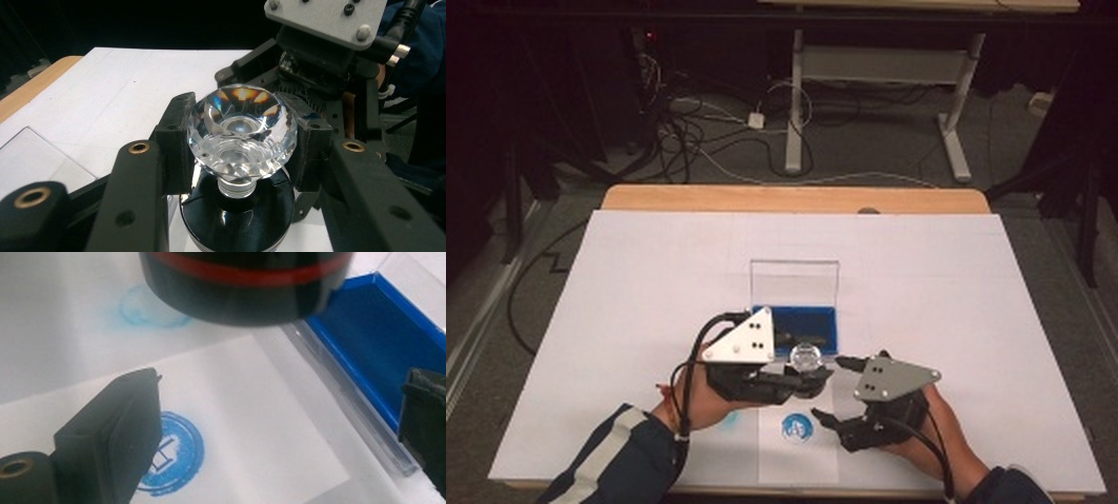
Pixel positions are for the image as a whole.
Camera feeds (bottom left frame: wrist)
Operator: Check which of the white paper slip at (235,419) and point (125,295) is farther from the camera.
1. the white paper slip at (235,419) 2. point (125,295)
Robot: 2
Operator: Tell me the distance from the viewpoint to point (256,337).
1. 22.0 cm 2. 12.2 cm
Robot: 1
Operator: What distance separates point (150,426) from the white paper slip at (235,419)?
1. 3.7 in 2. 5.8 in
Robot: 1
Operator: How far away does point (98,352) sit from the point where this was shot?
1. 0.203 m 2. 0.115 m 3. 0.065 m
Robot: 1
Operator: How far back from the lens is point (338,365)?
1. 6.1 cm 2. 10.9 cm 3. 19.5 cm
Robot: 3
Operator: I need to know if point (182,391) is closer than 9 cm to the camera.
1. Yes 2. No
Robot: 2
